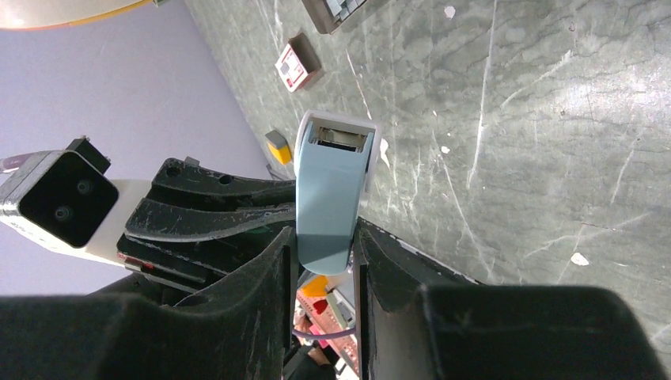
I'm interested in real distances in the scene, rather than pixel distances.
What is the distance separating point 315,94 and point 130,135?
1.558 feet

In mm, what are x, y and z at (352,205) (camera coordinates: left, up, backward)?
(-4, -6, -123)

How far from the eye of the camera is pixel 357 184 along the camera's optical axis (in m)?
0.12

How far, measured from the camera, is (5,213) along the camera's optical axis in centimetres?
16.5

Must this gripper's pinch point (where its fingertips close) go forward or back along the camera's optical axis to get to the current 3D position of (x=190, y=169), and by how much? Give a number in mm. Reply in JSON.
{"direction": "forward", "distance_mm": 60}

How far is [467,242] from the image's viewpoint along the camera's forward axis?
29.0 centimetres

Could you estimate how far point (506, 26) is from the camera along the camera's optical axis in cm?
16.2

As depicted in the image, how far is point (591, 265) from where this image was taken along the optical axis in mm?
196

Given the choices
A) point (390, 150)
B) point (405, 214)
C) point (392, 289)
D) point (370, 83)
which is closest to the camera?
point (392, 289)

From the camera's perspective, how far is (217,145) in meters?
0.74

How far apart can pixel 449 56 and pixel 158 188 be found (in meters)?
0.19

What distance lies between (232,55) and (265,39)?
18.4cm

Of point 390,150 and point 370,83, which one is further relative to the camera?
point 390,150

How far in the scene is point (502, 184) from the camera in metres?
0.22

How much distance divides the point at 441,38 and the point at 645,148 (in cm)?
11.3

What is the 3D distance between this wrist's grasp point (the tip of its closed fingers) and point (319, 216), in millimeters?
23

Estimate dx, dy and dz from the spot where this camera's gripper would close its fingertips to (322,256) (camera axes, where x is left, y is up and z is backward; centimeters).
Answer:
(0.2, -0.9, 1.0)

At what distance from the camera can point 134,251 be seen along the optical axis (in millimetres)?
185

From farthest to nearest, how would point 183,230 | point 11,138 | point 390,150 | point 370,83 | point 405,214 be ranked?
1. point 11,138
2. point 405,214
3. point 390,150
4. point 370,83
5. point 183,230

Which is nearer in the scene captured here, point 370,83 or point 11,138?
point 370,83

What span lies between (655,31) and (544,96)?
4.8 centimetres

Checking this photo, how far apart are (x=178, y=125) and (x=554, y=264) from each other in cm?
69.6

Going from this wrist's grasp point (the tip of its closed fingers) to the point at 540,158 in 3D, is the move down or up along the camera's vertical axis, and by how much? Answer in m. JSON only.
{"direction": "up", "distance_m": 0.035}

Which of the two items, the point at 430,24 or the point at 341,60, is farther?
the point at 341,60

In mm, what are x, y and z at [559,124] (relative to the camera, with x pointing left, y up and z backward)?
(-106, 31, -166)

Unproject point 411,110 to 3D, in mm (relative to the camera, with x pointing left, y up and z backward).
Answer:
(-52, 58, -257)

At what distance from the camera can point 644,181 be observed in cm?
14.8
